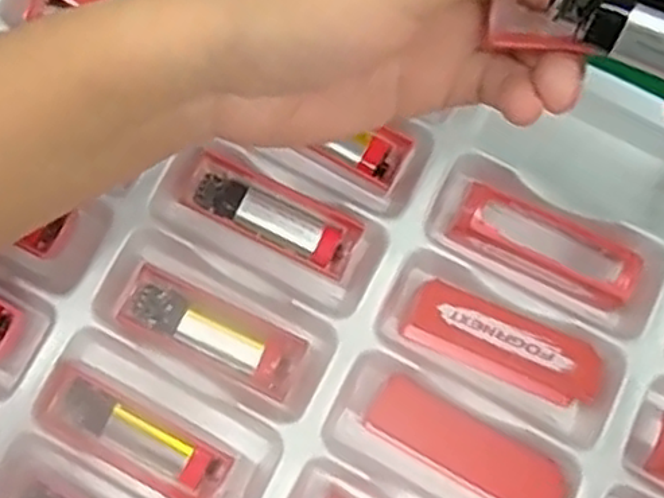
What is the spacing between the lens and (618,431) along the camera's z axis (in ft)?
1.23

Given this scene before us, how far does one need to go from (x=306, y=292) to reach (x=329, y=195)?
4.5 centimetres

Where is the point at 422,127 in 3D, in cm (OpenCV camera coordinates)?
(4.0, -5.6, 38.8)

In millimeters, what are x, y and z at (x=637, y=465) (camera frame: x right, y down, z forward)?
(128, 90, 393)

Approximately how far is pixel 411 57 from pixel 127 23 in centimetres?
9.3

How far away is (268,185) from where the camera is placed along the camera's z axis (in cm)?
37.9

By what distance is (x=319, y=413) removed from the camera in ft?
1.20

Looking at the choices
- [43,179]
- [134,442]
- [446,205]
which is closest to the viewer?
[43,179]

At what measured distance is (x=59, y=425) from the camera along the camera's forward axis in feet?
1.15

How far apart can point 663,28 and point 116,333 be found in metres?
0.24

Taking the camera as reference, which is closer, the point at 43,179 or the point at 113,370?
the point at 43,179

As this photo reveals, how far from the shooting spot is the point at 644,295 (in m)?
0.39

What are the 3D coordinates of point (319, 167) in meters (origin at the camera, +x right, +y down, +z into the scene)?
(-0.006, -0.038, 0.385)

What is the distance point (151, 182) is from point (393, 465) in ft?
0.53

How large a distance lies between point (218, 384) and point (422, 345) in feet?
0.30

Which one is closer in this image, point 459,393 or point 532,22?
point 532,22

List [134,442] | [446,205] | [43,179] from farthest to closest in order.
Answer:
[446,205]
[134,442]
[43,179]

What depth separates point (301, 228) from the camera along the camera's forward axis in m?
0.38

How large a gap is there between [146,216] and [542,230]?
0.588ft

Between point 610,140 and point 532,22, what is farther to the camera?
point 610,140

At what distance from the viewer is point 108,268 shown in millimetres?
360

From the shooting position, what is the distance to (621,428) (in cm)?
37.7

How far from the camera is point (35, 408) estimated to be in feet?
1.14
